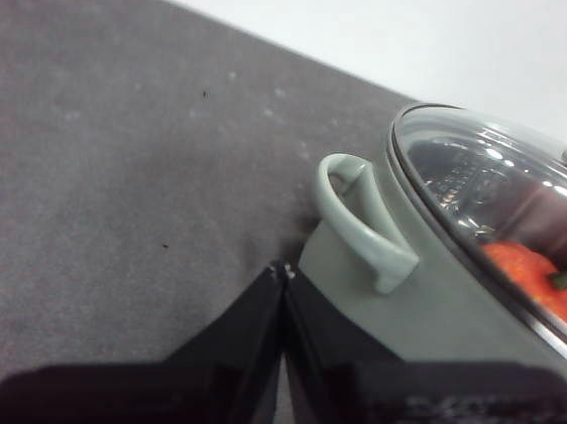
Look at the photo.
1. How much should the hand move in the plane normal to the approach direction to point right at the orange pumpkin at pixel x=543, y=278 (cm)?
right by 16.1, down by 8.3
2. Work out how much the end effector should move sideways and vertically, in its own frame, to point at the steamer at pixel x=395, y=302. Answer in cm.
right by 5.0, down by 4.7
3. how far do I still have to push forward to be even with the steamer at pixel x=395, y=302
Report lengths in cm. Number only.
5.4
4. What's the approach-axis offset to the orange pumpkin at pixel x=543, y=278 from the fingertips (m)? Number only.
0.130
